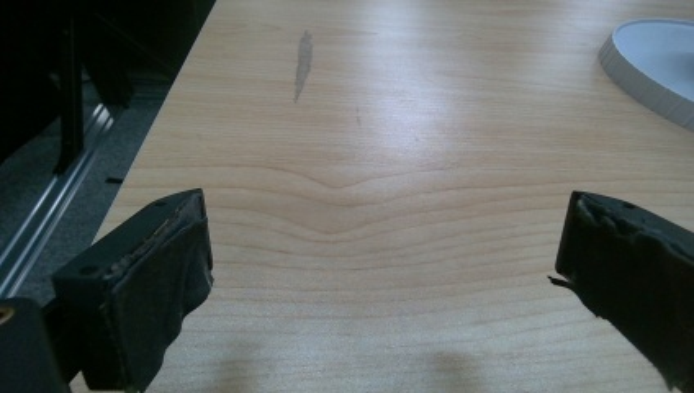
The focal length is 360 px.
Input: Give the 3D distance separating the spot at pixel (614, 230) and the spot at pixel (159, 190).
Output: ~0.160 m
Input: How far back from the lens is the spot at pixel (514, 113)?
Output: ~0.217 m
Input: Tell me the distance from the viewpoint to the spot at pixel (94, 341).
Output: ~0.057 m
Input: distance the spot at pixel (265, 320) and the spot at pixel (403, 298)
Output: ~0.050 m
